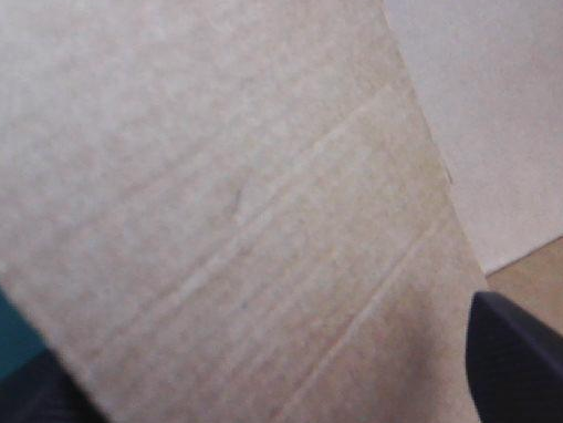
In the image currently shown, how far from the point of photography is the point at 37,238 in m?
0.075

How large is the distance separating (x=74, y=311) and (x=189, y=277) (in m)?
0.019

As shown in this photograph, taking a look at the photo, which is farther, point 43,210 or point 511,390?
point 511,390

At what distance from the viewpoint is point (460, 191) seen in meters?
0.205

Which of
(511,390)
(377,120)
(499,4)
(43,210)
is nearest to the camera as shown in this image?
(43,210)

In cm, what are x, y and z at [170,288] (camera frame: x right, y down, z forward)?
(-1.7, 1.2, 8.8)

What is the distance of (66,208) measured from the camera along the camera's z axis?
0.077 m

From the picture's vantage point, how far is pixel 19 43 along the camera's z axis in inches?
2.92

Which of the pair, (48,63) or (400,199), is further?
(400,199)

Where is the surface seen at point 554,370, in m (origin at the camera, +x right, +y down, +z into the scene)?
(0.042, 0.025, 0.085)

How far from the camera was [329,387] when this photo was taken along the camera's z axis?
111mm

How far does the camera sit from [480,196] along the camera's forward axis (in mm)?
205

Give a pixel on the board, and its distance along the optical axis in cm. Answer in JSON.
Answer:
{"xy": [236, 210], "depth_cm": 9.7}

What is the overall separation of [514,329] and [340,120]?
54 millimetres

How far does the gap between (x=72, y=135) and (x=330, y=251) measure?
0.056m

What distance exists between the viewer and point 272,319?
10.1 centimetres

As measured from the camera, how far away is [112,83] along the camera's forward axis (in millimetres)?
83

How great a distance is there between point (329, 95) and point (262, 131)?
0.022m
